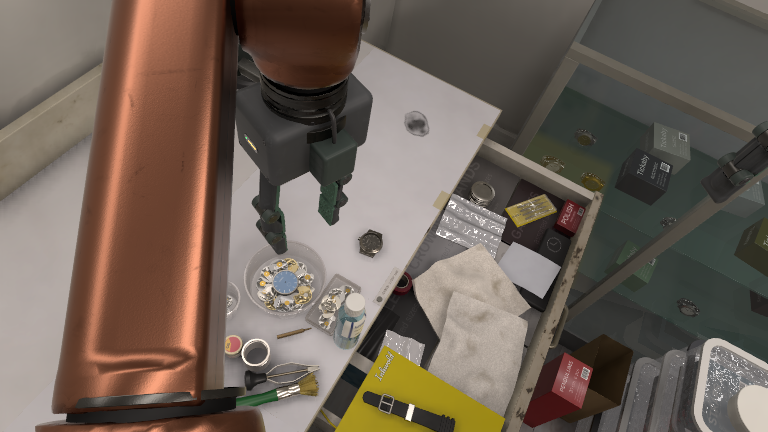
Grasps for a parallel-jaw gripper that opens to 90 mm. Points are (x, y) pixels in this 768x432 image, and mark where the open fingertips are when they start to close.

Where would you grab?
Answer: [[365, 260], [374, 227]]

